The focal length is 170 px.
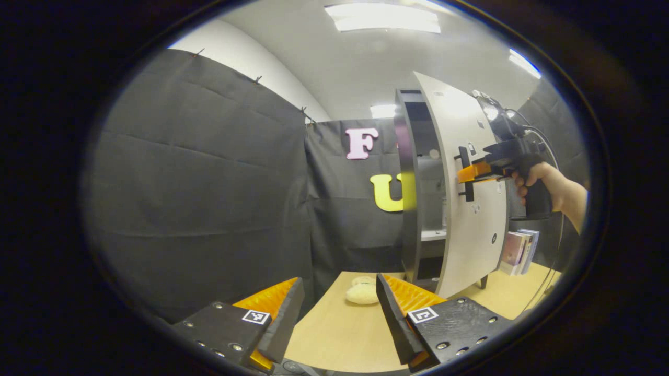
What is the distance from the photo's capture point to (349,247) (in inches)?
43.06

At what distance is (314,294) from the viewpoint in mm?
1075

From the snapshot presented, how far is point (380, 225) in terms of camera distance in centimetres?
108.6

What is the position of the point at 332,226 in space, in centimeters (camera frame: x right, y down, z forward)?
(-0.8, 29.9, 116.2)

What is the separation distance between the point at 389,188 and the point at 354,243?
51.3 centimetres

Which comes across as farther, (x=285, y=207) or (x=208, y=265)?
(x=285, y=207)

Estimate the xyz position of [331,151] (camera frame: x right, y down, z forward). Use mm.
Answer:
(-15, -364, 1394)

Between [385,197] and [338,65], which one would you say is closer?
[385,197]

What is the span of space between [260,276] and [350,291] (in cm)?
58.3

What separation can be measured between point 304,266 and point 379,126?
146.3 centimetres

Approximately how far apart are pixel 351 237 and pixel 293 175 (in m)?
0.690

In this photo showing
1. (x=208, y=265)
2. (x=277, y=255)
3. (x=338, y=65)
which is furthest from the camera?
(x=338, y=65)

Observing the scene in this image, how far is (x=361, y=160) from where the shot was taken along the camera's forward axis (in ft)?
4.336

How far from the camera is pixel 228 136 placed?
0.755 meters

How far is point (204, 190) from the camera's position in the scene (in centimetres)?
62.0

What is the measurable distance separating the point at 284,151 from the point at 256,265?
3.072 ft

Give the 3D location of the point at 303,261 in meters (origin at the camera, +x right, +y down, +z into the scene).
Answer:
(-0.220, 0.612, 1.135)

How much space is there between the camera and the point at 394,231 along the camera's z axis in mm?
1047

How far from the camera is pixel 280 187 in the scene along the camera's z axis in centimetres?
113.9

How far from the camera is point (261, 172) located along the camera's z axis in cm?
100.4

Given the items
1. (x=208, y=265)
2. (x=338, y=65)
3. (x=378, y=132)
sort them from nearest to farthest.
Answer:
(x=208, y=265) < (x=378, y=132) < (x=338, y=65)

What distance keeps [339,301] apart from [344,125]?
1522mm

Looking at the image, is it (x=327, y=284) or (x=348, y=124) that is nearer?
(x=327, y=284)
